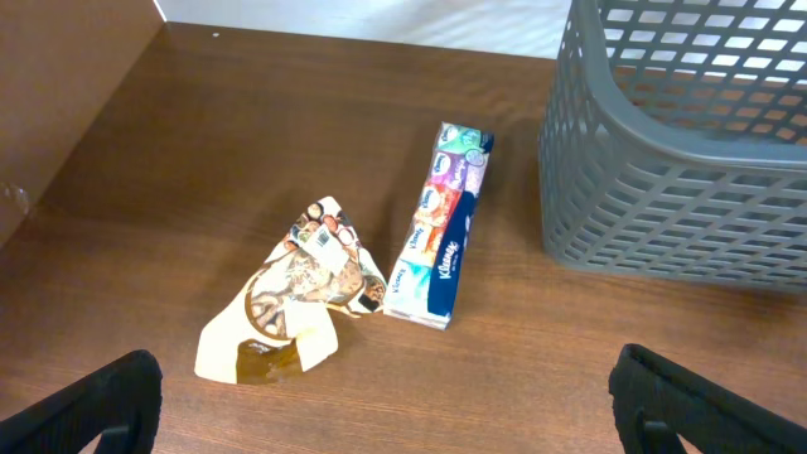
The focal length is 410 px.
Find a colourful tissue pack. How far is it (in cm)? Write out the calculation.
Location: (424, 279)
Endpoints: (412, 217), (467, 231)
Apparent size = √((467 - 412)² + (231 - 217)²) = 57 px
Real size ≈ 6.5 cm
Distance = focal length × real size / apparent size = 410 × 6.5 / 57 = 46.8 cm
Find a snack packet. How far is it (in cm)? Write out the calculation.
Location: (267, 339)
Endpoints: (236, 382), (358, 241)
Apparent size = √((358 - 236)² + (382 - 241)²) = 186 px
Real size ≈ 19.2 cm
Distance = focal length × real size / apparent size = 410 × 19.2 / 186 = 42.3 cm
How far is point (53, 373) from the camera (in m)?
0.447
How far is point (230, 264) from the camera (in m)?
0.512
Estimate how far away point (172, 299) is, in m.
0.490
